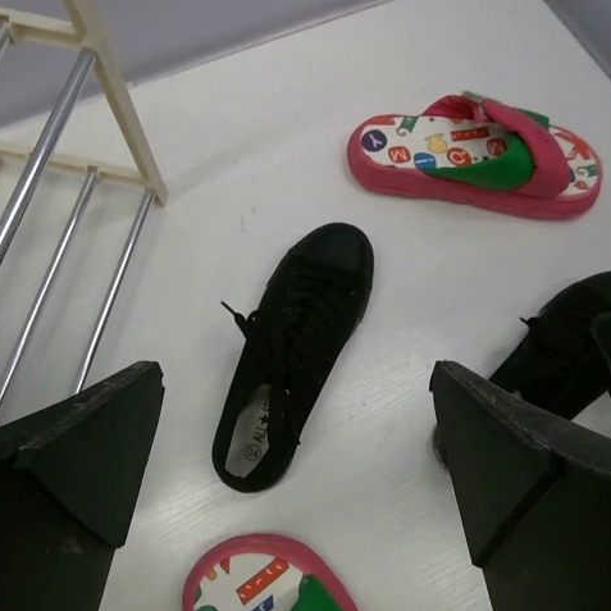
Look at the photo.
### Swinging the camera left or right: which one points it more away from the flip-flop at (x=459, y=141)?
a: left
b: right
a

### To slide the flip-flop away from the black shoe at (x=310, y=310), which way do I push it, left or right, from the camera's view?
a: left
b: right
b

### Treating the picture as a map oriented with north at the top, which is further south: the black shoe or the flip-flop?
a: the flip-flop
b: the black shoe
b

